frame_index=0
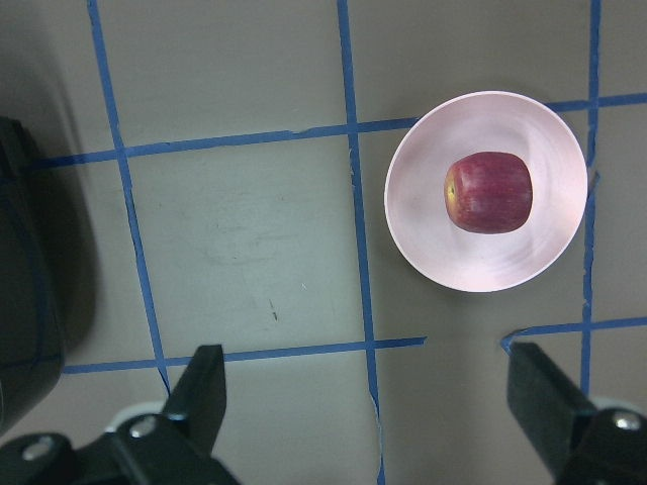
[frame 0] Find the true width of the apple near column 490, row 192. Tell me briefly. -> Probably around 75 mm.
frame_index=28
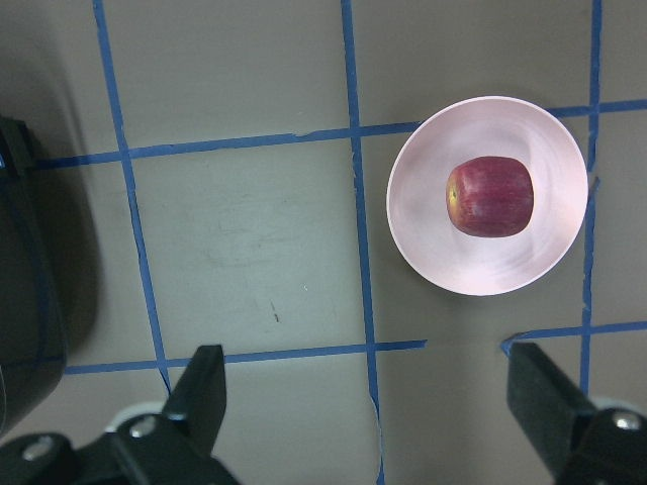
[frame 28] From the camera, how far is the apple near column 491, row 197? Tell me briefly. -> Somewhere near 410 mm.
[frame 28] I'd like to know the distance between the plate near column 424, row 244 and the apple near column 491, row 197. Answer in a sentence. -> It's about 98 mm.
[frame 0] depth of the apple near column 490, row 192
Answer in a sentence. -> The apple near column 490, row 192 sits about 407 mm away.
